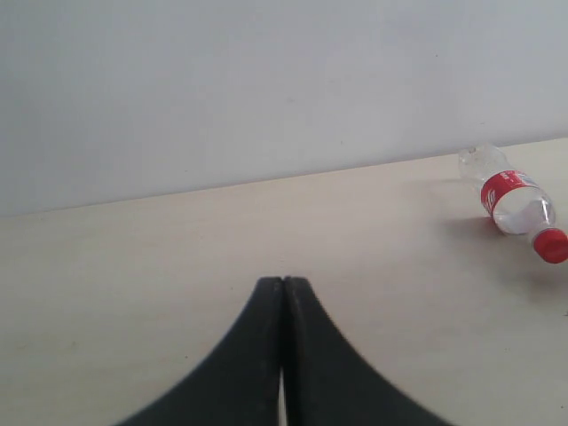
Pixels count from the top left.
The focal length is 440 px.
1. How far must the end effector move forward until its tips are level with the red cap? Use a full sentence.
Only counting the approach direction, the red cap is forward of the fingertip plane by 25.7 cm.
2. How far must the end effector move forward until its tips are level with the bottle? Use a full sentence.
Only counting the approach direction, the bottle is forward of the fingertip plane by 33.9 cm.
3. Tell me the sideways offset of the red cap relative to the end effector. Use a full sentence.
Compared with the fingertips, the red cap sits off to the side by 24.2 cm to the right.
4. What is the lateral distance, with direction, from the gripper tips to the bottle? Use a full sentence.
The TCP must translate sideways to align with the bottle, by 25.6 cm to the right.
